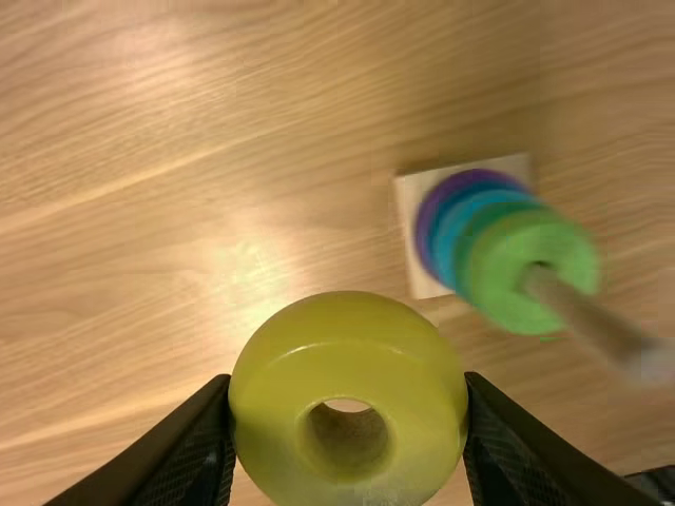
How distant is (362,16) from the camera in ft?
0.83

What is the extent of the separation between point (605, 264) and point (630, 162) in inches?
2.78

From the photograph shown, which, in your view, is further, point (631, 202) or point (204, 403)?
point (631, 202)

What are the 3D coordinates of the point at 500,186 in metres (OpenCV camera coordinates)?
(0.086, -0.035, 0.222)

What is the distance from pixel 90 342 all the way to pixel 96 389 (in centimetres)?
4.2

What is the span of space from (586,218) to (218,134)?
0.26 meters

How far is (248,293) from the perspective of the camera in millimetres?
301

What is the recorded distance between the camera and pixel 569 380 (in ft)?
1.03

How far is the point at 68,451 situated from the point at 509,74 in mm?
444

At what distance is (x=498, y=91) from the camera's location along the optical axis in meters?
0.26

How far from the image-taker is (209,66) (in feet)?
0.86

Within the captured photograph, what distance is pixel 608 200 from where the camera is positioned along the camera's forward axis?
0.28 metres

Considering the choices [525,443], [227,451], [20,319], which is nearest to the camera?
[525,443]

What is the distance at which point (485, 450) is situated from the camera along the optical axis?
7.4 centimetres

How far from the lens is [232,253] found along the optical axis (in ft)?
0.96

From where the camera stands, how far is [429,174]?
0.26m

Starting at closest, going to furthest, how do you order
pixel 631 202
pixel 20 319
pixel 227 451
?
pixel 227 451 < pixel 631 202 < pixel 20 319

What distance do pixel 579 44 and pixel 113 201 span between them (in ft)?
1.06

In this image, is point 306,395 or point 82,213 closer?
point 306,395

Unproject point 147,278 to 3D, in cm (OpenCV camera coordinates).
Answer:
(-14.1, 2.0, 30.0)

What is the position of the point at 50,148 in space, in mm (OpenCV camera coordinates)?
(-197, -70, 277)

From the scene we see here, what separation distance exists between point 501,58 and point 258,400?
261 millimetres
